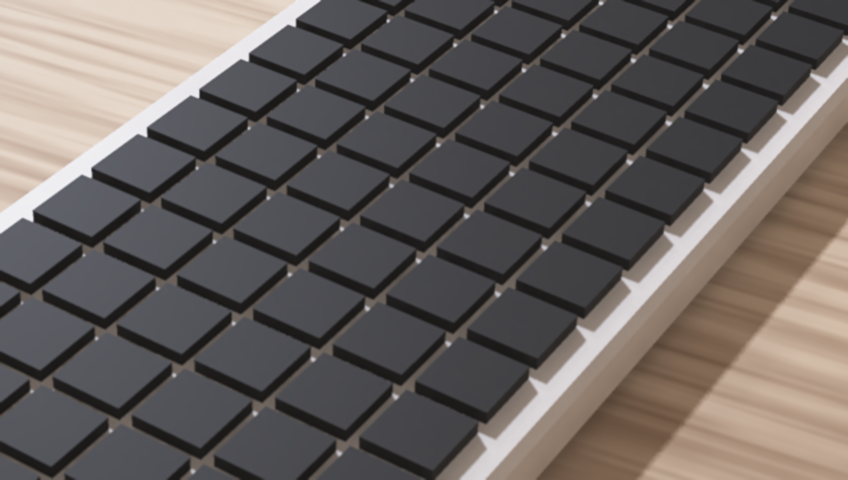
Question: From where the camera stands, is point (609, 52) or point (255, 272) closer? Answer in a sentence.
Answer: Point (255, 272) is nearer the lens.

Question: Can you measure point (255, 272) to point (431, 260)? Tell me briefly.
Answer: Just about 3.6 cm.

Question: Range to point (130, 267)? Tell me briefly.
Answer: Estimated at 41.9 cm.

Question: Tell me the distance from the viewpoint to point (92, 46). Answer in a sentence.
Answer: Point (92, 46) sits about 51.7 cm away.

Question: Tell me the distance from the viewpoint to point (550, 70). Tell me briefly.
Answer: About 48.4 cm from the camera.

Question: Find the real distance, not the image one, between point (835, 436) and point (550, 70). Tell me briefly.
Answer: Around 11.9 cm.

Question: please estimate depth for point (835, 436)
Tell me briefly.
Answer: Maybe 41.1 cm.

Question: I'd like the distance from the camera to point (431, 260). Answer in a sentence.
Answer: It's roughly 42.4 cm from the lens.

